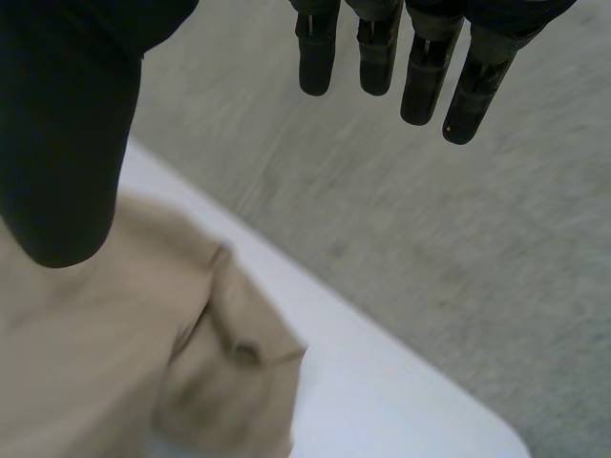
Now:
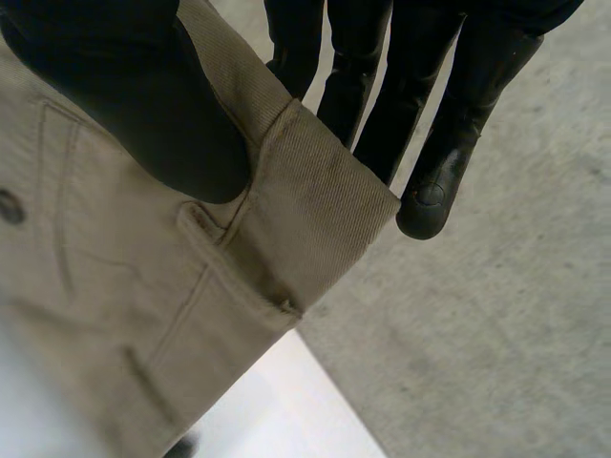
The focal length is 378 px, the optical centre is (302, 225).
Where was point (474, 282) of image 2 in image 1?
[487, 175]
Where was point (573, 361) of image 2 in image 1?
[604, 223]
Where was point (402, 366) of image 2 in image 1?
[435, 281]
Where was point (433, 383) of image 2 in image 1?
[470, 287]
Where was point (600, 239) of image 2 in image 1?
[606, 91]
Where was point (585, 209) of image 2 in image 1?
[584, 64]
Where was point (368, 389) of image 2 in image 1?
[406, 314]
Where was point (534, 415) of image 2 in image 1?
[576, 287]
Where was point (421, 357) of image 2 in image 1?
[452, 266]
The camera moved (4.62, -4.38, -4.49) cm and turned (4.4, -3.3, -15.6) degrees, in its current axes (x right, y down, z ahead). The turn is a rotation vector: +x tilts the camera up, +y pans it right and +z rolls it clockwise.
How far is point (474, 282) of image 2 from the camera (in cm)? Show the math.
Same point in image 1: (487, 175)
Lens distortion: small
With the camera's turn undone = (487, 175) rotated by (-4.4, 3.3, 15.6) degrees = (517, 259)
Shift in x = 517 - 474 = 43 px
Pixels from centre = 517 - 302 = 215 px
Depth = (focal length * move right - pixels from centre * move ahead) / shift = (378 * 4.62 - 215 * (-4.49)) / 43 = (1746.36 - (-965.35)) / 43 = 2711.71 / 43 = 63.1 cm
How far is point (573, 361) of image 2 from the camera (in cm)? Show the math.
Same point in image 1: (604, 223)
Lens distortion: small
With the camera's turn undone = (604, 223) rotated by (-4.4, 3.3, 15.6) degrees = (629, 342)
Shift in x = 629 - 573 = 56 px
Pixels from centre = 629 - 302 = 327 px
Depth = (focal length * move right - pixels from centre * move ahead) / shift = (378 * 4.62 - 327 * (-4.49)) / 56 = (1746.36 - (-1468.23)) / 56 = 3214.59 / 56 = 57.4 cm
